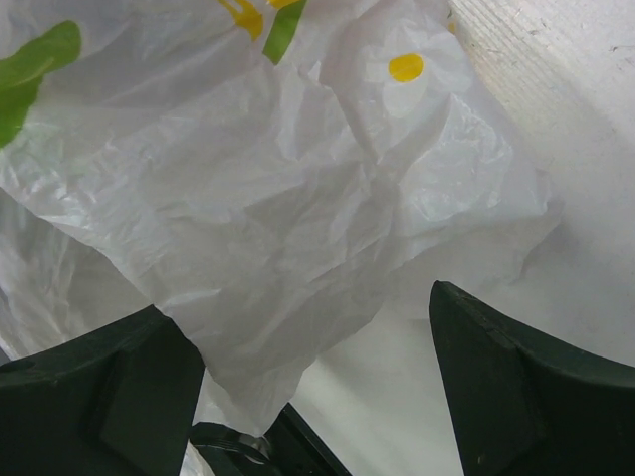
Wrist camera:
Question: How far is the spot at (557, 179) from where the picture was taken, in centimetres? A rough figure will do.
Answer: 22cm

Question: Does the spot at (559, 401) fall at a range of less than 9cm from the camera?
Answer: yes

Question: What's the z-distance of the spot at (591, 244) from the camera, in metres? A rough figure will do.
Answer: 0.22m

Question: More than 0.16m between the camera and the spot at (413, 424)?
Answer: yes

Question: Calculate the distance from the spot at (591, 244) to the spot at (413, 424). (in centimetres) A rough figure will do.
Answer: 16cm

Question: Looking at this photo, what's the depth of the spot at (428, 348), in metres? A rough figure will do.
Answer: 0.27m

